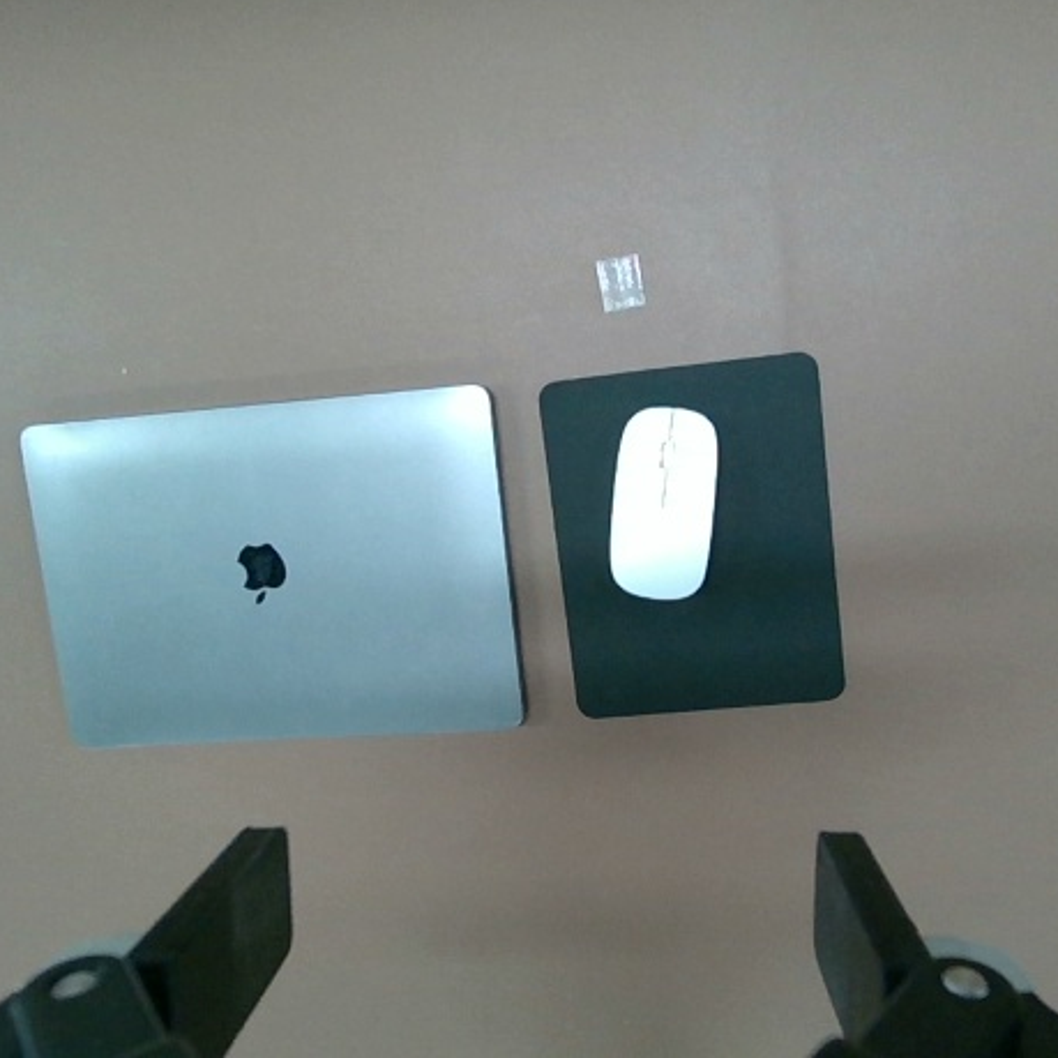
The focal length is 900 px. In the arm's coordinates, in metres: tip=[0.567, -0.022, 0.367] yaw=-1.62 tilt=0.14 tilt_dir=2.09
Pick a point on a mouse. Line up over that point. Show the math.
Mouse: at (662, 510)
Where the gripper would land: (665, 523)
Gap right in the image ~ -0.001 m
Gap up in the image ~ 0.008 m
Image right, in the arm's axes = (cos(yaw), sin(yaw)) = (cos(-1.62), sin(-1.62)) = (-0.049, -0.999)
Image up, in the arm's axes = (-sin(yaw), cos(yaw)) = (0.999, -0.049)
Move = gap right * image right + gap up * image up = -0.001 * (-0.049, -0.999) + 0.008 * (0.999, -0.049) = (0.008, 0.001) m
Target = tip + move = (0.567, -0.022) + (0.008, 0.001) = (0.575, -0.021) m
Length of the move = sqrt(0.008**2 + 0.001**2) = 0.008 m
Lined up before moving (within 0.02 m)? 0.008 < 0.02, so yes
